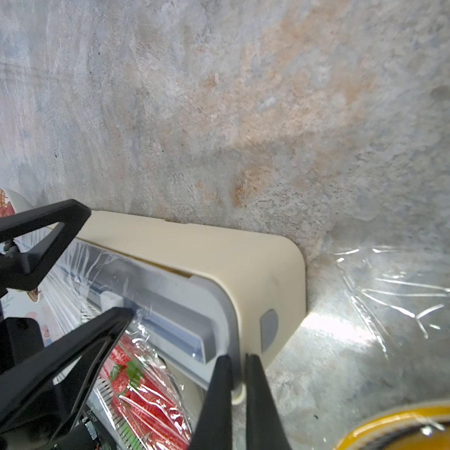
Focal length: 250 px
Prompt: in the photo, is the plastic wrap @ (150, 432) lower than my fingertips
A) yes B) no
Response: A) yes

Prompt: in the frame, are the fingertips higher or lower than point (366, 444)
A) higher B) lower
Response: A) higher

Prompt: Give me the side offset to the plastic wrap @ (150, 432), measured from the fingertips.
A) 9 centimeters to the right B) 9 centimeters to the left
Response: B) 9 centimeters to the left

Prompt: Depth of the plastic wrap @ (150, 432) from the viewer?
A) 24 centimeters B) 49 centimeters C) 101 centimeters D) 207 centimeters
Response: A) 24 centimeters

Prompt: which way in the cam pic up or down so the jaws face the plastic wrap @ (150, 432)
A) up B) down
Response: B) down

